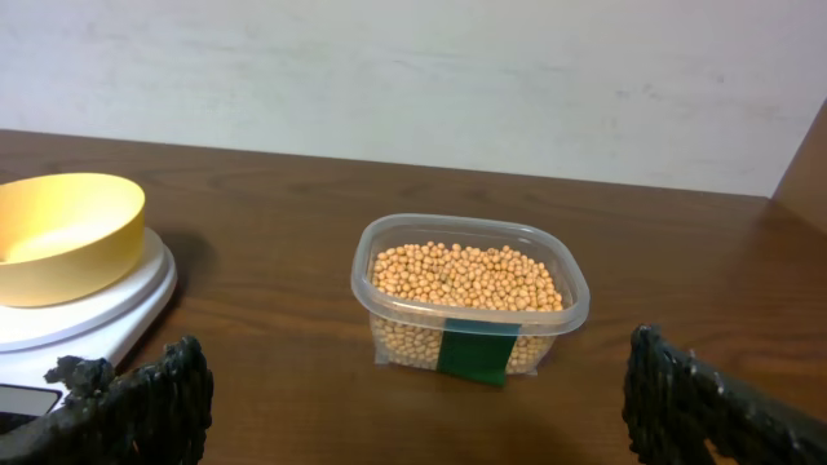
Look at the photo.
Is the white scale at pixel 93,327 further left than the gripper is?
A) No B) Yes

B

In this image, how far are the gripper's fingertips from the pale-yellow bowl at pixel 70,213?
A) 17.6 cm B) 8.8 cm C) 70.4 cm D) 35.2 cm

D

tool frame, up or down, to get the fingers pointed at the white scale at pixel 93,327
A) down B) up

A

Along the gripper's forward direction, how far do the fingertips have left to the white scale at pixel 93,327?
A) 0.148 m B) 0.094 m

A

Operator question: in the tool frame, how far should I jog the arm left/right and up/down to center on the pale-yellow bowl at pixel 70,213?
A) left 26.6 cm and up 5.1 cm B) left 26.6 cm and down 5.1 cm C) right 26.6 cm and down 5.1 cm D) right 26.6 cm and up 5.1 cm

B

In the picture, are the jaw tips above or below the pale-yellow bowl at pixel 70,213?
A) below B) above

A

